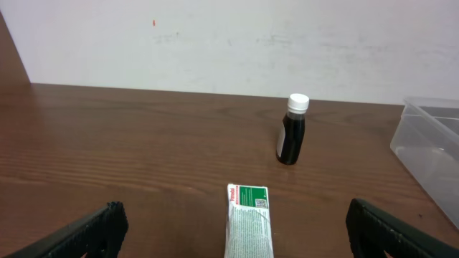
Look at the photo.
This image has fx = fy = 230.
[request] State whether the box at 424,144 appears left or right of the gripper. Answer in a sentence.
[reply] Relative to my fingers, the box at 424,144 is on my right.
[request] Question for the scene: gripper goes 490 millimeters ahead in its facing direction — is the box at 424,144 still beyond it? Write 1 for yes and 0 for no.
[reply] 0
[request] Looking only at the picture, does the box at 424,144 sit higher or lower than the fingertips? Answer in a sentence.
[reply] In the picture, the box at 424,144 appears higher than the fingertips.
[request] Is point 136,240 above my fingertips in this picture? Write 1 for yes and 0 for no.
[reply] 0.
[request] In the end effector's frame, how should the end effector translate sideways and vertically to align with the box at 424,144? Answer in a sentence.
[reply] Aligning the claw with the box at 424,144 in the end effector's frame takes 300 millimeters to the right and 105 millimeters down.
